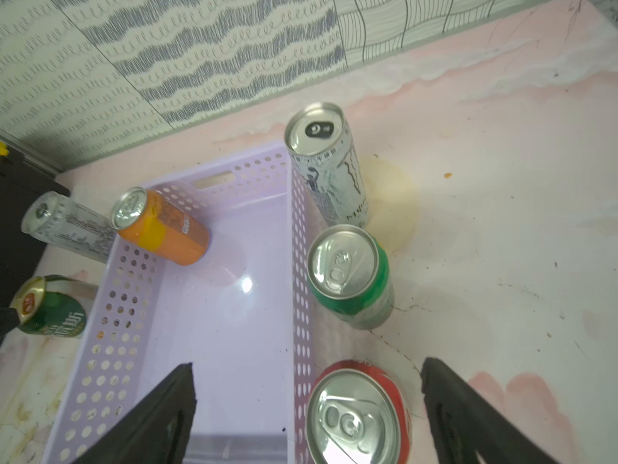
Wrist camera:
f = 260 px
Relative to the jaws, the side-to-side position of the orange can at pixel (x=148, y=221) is 19 cm to the left.
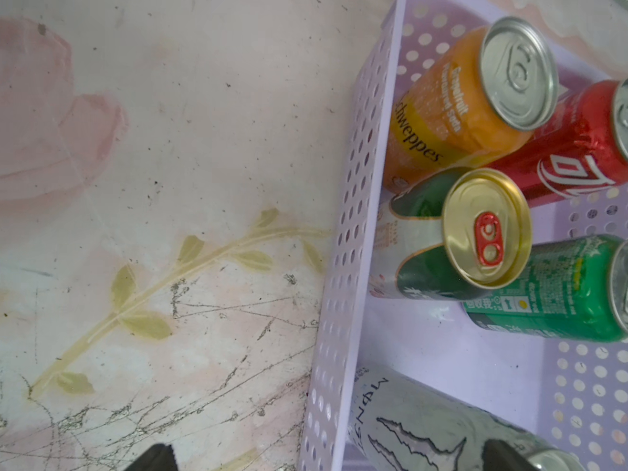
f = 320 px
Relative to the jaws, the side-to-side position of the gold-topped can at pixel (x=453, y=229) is 6 cm to the right.
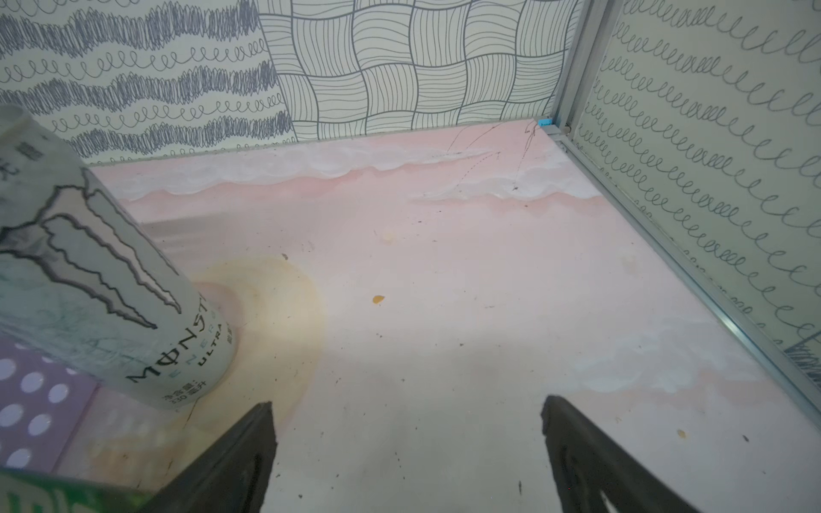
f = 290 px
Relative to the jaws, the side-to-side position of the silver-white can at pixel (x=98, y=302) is 12 cm to the left.
